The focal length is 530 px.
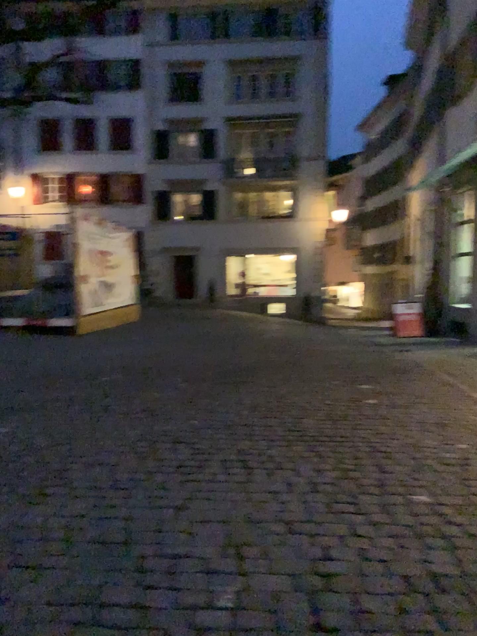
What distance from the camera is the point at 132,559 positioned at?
7.90ft

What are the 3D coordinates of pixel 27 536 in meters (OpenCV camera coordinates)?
(-1.03, 1.11, 2.58)

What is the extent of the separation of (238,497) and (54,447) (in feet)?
5.10

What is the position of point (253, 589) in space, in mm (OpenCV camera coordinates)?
(67, 1162, 2205)

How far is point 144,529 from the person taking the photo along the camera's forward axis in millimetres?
2688

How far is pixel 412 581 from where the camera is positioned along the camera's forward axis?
2.27 m

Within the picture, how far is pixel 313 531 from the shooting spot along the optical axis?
2691 mm

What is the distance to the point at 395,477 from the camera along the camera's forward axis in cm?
344

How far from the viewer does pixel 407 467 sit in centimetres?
362

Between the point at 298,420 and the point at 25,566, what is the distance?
9.43 feet

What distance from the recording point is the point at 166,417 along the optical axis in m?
4.77

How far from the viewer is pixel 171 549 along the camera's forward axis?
2506mm

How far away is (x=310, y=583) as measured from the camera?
7.34 ft

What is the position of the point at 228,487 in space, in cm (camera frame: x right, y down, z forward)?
(-6, 109, 325)

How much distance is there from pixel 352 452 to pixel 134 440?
66.0 inches
